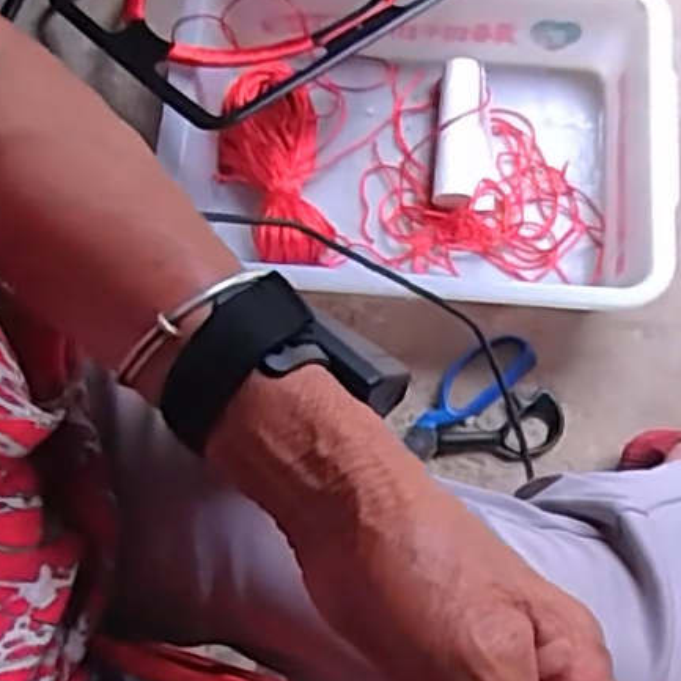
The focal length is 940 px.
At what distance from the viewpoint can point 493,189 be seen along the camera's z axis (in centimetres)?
85.2

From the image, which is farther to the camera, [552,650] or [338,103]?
[338,103]

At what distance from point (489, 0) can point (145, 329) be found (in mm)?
651

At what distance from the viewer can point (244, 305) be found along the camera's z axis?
11.89 inches

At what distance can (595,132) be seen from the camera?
34.48 inches

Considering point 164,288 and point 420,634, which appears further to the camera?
point 164,288

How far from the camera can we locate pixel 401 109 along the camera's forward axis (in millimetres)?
896

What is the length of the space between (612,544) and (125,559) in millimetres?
209

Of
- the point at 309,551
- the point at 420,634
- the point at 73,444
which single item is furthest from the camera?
the point at 73,444

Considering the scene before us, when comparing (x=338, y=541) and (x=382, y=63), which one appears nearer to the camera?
(x=338, y=541)

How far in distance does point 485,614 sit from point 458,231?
614 millimetres

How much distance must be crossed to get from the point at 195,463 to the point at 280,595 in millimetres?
64

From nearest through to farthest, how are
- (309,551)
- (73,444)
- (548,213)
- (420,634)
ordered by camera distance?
1. (420,634)
2. (309,551)
3. (73,444)
4. (548,213)

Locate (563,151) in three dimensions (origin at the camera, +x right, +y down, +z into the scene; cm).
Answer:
(20.4, -17.3, 86.9)

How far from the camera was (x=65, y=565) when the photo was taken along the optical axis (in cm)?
37.4

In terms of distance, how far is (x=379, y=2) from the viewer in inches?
31.70

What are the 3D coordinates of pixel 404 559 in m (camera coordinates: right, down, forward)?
(0.018, 0.062, 0.262)

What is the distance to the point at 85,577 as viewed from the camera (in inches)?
14.90

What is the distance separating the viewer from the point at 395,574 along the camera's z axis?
0.263 metres

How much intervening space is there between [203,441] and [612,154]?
651 mm

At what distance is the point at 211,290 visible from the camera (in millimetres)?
307

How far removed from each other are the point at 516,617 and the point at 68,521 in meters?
0.207

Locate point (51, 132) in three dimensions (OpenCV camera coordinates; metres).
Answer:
(-0.100, -0.072, 0.325)
